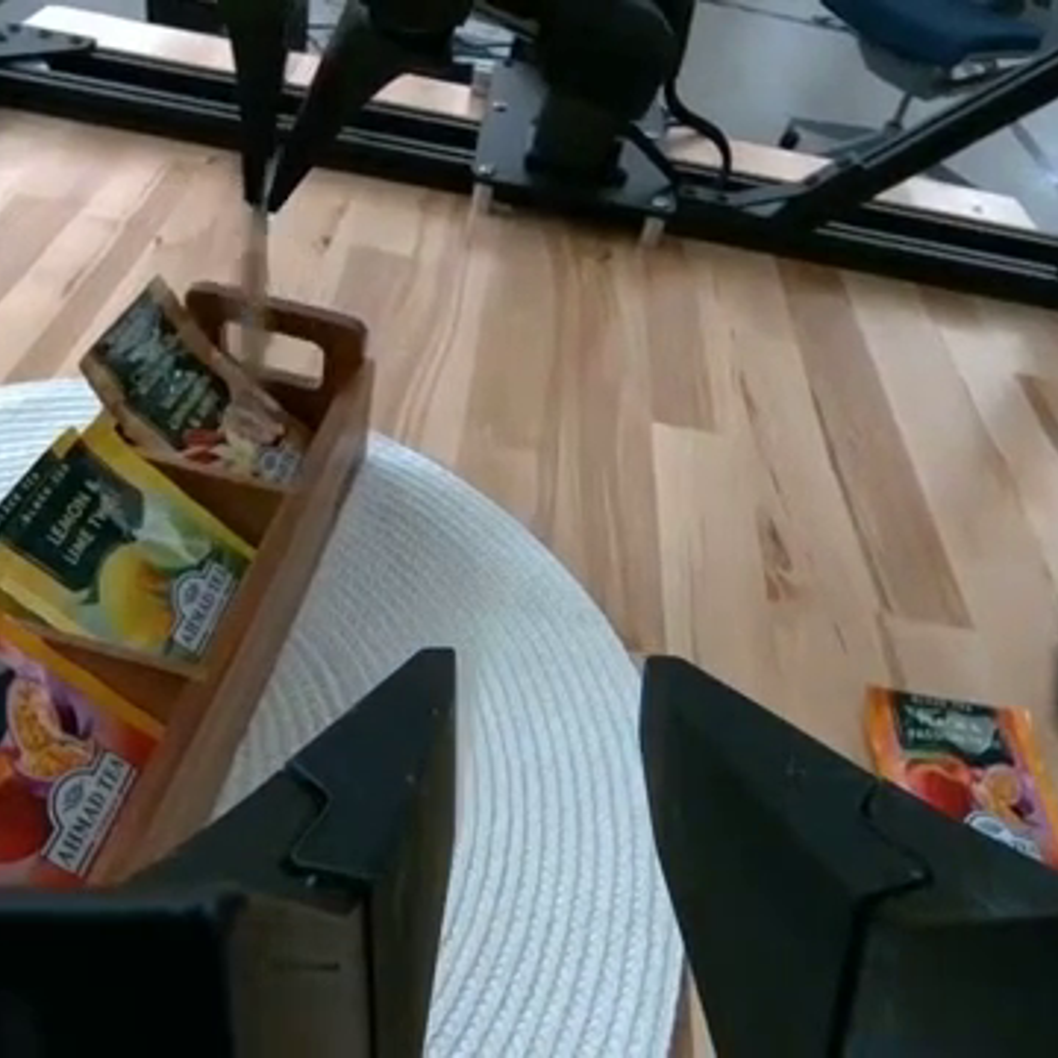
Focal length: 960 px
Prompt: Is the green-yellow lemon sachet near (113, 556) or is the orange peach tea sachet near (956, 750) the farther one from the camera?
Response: the orange peach tea sachet

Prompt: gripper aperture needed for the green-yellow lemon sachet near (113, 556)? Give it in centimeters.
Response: ~6.5 centimeters

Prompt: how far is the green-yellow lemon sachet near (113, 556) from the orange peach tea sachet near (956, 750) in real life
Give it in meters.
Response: ~0.290 meters

